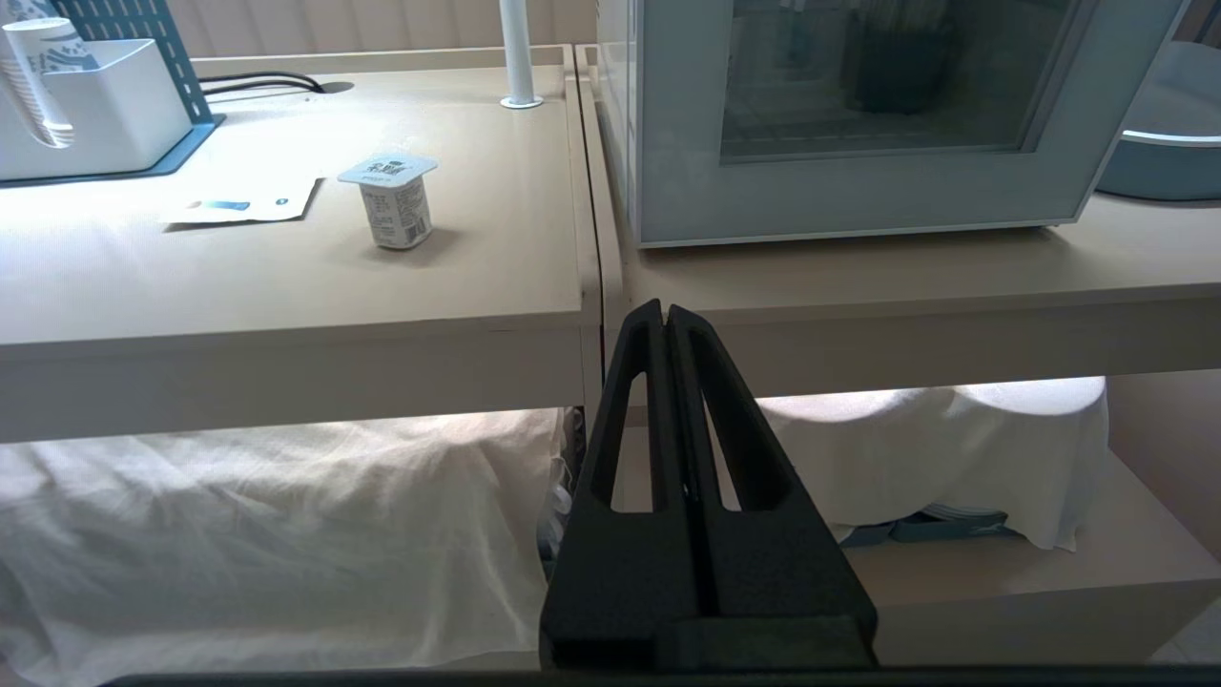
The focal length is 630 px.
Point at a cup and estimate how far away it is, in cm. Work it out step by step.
Location: (393, 200)
Edge pixels: (381, 248), (389, 153)
Size in pixels = √((389 - 381)² + (248 - 153)²) = 95 px
Physical size ≈ 8.0 cm
Distance from the camera = focal length · physical size / size in pixels = 630 · 8.0 / 95 = 53.1 cm
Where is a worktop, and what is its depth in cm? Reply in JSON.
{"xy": [286, 278], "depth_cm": 50.0}
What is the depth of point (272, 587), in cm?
77.6
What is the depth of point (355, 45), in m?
0.971
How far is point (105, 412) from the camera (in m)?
0.486
